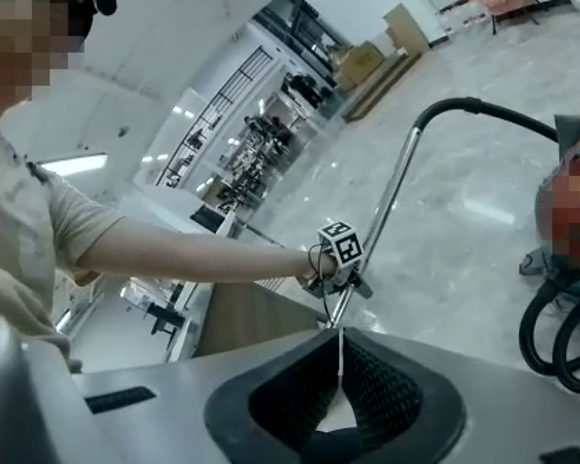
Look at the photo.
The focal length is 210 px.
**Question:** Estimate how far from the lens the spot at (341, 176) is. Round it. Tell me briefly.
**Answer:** Somewhere near 231 centimeters.

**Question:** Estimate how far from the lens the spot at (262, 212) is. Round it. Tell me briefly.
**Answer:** Somewhere near 420 centimeters.

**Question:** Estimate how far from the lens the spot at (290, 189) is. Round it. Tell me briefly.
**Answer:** Somewhere near 392 centimeters.

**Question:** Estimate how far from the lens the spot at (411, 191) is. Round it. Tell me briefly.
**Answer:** Somewhere near 119 centimeters.

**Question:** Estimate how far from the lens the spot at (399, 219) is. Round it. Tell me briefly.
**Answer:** Somewhere near 116 centimeters.

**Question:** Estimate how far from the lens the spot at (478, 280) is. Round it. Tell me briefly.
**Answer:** Somewhere near 59 centimeters.

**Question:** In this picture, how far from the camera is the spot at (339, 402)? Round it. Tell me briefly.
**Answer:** 82 centimeters.

